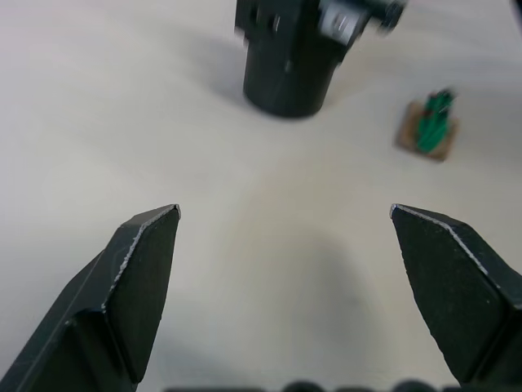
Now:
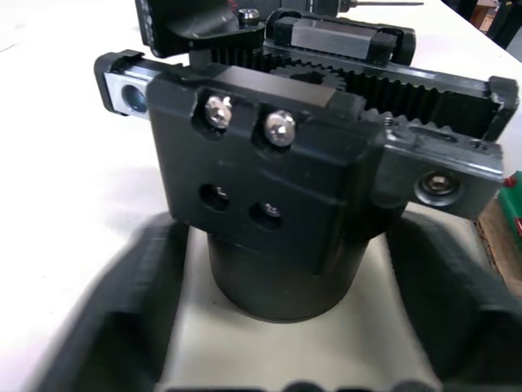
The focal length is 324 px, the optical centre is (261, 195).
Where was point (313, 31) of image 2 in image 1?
out of view
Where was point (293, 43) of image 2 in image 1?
out of view
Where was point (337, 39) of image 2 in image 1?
out of view
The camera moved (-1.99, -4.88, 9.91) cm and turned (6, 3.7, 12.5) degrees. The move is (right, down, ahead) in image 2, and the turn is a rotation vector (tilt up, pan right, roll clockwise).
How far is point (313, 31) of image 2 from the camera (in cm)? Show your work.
In image 1: out of view, so can't triangulate
Estimated depth ≈ 7.0 cm
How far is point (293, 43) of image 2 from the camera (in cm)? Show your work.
In image 1: out of view, so can't triangulate
Estimated depth ≈ 7.3 cm
